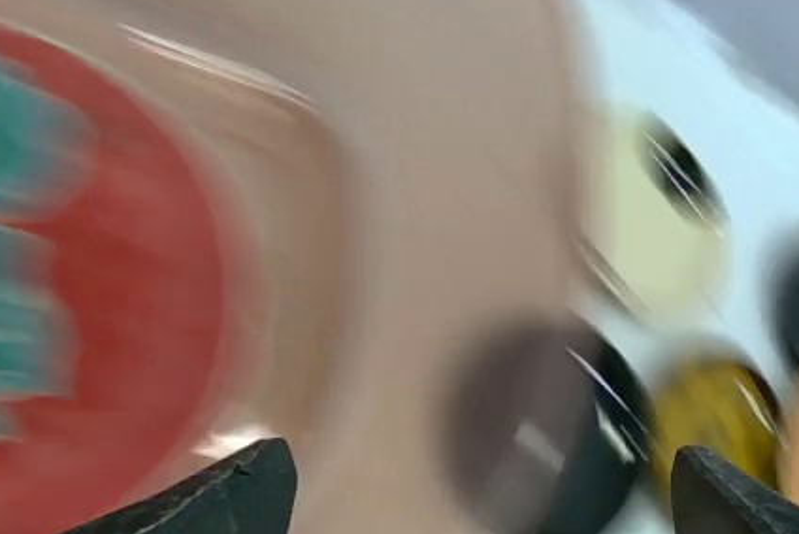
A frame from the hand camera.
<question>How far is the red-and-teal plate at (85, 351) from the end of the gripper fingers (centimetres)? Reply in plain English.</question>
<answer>Measured from the fingertips, the red-and-teal plate at (85, 351) is 24.5 centimeters away.</answer>
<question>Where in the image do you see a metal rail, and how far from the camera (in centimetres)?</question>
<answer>No metal rail in view, so I can't say.</answer>
